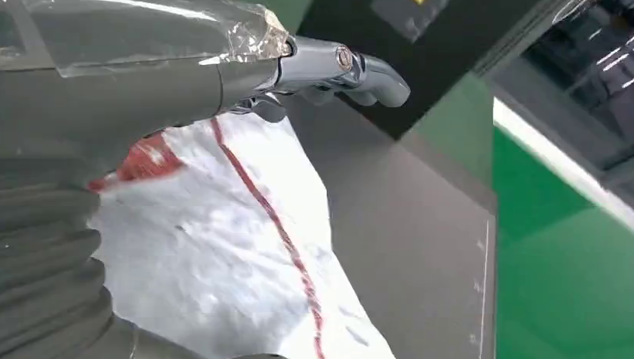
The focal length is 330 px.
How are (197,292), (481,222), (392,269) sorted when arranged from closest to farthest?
(197,292) < (392,269) < (481,222)

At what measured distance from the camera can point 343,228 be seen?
25.2 centimetres

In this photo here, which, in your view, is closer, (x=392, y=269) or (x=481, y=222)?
(x=392, y=269)

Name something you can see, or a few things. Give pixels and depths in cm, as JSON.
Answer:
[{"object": "parcel", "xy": [225, 252], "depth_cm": 18.4}]

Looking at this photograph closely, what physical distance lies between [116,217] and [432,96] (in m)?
0.263

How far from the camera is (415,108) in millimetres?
314

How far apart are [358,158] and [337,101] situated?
7.3 centimetres

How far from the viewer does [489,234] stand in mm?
342

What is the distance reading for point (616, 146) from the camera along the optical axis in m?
2.342

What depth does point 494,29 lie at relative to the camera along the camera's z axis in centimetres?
24.9

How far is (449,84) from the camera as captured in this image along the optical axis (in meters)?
0.288

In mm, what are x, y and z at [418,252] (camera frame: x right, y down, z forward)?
(86, 62, 279)

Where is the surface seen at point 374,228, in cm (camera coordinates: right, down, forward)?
(4.8, 4.1, 27.0)

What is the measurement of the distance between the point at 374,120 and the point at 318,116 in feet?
0.213

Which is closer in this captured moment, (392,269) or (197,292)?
(197,292)

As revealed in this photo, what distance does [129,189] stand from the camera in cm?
18.0

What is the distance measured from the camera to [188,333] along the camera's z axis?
0.511 feet

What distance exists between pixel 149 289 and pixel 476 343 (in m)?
0.235
